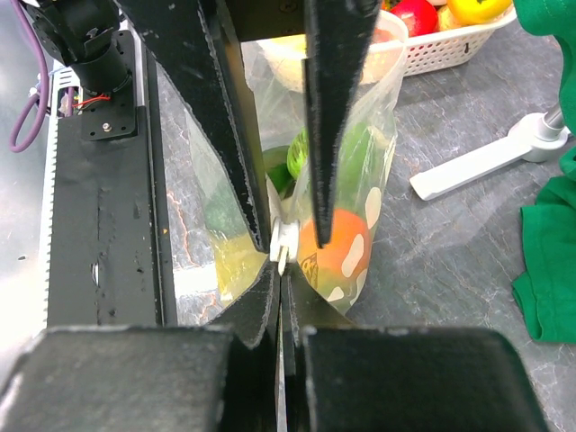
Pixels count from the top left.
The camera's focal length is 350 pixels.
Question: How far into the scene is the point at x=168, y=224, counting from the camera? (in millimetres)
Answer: Estimated at 414 millimetres.

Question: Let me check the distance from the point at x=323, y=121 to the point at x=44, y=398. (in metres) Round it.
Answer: My estimate is 0.08 metres.

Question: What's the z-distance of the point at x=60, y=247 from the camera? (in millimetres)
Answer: Estimated at 399 millimetres.

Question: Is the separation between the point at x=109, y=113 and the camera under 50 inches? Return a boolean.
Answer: true

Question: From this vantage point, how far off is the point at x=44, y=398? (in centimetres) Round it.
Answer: Roughly 3 centimetres from the viewpoint.

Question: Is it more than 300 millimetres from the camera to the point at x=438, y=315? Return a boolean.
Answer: true

